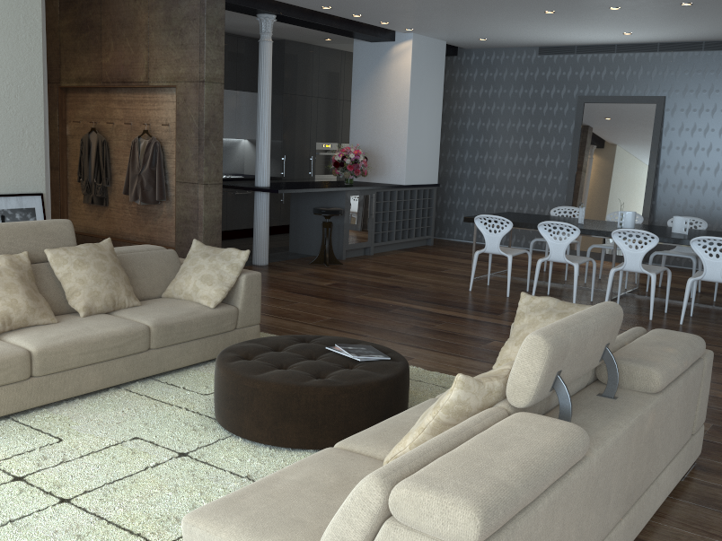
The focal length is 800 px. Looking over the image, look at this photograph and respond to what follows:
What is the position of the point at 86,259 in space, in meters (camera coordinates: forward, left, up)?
(4.94, 1.71, 0.07)

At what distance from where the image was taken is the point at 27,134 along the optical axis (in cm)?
636

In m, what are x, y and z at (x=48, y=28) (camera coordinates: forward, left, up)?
(9.16, 3.60, 2.80)

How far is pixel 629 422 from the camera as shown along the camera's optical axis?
111 inches

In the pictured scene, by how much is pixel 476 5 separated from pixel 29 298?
19.4 feet

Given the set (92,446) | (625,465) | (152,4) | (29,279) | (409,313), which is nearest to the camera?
(625,465)

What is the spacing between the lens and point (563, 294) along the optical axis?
8.50 m

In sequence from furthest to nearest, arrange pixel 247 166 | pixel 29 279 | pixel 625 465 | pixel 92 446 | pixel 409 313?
pixel 247 166, pixel 409 313, pixel 29 279, pixel 92 446, pixel 625 465

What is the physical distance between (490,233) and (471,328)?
1813 millimetres

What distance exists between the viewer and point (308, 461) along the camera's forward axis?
2.85 metres

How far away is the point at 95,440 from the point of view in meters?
3.88

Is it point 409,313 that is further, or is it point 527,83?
point 527,83

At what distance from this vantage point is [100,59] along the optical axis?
8701mm

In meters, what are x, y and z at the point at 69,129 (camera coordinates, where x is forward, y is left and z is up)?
(9.31, 3.42, 1.65)

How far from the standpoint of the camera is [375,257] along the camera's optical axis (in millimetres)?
10559

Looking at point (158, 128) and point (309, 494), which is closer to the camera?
point (309, 494)

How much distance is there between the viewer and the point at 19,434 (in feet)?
12.8

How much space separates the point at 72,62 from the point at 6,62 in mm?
2986

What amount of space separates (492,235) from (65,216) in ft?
16.6

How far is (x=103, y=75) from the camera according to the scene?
8.70 m

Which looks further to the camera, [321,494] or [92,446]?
[92,446]

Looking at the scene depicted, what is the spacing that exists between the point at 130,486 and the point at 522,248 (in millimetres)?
9577

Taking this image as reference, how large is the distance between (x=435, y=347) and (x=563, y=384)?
11.2 feet
